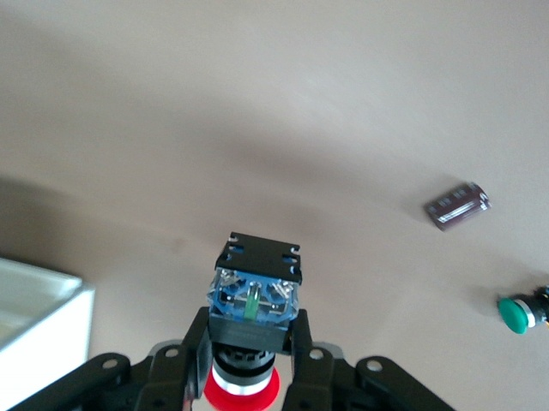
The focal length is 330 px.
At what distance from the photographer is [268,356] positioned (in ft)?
0.501

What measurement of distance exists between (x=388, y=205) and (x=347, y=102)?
4.62 inches

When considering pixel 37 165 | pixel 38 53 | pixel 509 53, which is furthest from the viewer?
pixel 37 165

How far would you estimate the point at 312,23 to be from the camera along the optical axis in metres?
0.320

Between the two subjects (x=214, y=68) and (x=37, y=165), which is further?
(x=37, y=165)

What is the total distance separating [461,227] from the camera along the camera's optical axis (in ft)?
1.174

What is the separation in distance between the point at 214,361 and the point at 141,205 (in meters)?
0.274

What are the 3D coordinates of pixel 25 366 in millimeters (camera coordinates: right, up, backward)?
(-258, -164, -338)

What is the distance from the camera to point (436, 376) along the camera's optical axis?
0.409 meters

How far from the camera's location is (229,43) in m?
0.331

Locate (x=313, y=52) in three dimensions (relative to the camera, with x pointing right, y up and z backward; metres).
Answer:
(0.036, 0.153, -0.327)

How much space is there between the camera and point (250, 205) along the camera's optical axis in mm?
373

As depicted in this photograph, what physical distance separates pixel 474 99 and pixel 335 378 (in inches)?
12.66

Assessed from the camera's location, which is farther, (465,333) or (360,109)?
(465,333)

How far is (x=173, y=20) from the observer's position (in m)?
0.331

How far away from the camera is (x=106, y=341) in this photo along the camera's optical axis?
1.442 feet

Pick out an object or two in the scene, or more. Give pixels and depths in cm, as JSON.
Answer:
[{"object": "red button", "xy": [249, 330], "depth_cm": 13.9}]

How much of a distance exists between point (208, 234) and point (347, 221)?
6.32 inches
